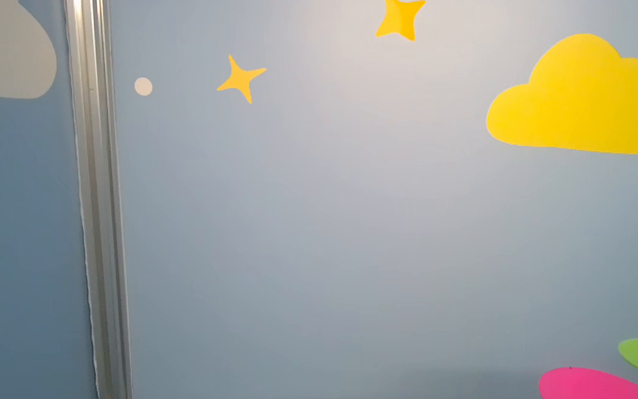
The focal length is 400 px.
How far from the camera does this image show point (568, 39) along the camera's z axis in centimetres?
48.2

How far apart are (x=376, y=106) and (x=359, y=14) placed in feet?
0.325

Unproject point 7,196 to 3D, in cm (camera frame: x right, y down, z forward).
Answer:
(-29.3, -0.1, 41.0)

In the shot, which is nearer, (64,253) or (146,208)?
(64,253)

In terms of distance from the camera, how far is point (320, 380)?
560 mm

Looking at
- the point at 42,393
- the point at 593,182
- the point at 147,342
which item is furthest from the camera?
the point at 147,342

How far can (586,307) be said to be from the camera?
529 mm

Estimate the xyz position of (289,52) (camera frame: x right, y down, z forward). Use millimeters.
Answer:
(-33, -160, 500)

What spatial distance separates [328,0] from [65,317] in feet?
1.511

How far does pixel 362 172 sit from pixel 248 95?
0.164 meters

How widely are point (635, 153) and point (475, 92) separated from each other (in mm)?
226

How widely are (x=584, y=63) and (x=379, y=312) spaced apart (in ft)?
1.284

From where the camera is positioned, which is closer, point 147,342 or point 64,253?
point 64,253

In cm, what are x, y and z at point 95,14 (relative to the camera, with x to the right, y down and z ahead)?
(-24.7, -19.0, 49.1)

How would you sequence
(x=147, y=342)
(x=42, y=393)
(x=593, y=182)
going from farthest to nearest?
1. (x=147, y=342)
2. (x=593, y=182)
3. (x=42, y=393)

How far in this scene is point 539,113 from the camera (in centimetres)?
49.6

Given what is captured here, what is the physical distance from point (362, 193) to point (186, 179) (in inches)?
8.74

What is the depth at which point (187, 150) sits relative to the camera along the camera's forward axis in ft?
1.716

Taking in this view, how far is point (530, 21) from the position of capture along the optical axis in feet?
1.579

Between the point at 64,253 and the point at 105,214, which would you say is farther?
the point at 105,214

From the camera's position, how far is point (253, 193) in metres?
0.526

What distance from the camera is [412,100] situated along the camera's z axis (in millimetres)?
501

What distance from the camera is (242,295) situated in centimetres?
54.6
